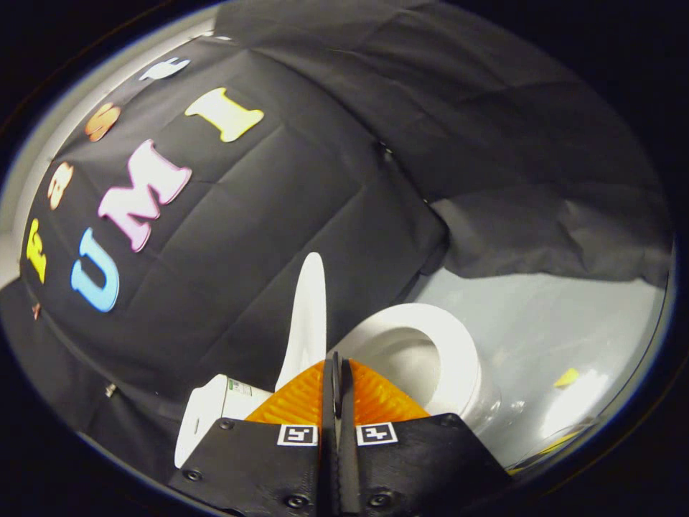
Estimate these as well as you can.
Where along the depth axis is the spot at pixel 420,110, counting from the camera? around 52.4 centimeters
Depth of the spot at pixel 188,351 from the viewer? around 68.4 centimeters
Distance from camera to the spot at pixel 304,255: does it exceed 150 centimeters? (Y/N) N
How far does the spot at pixel 166,189 lie from the point of view of this shot? around 54.6 centimeters
What's the depth of the spot at pixel 176,390 in this frame? around 71.1 centimeters
Which is further into the scene, the spot at pixel 491,334 or the spot at pixel 385,288? the spot at pixel 385,288
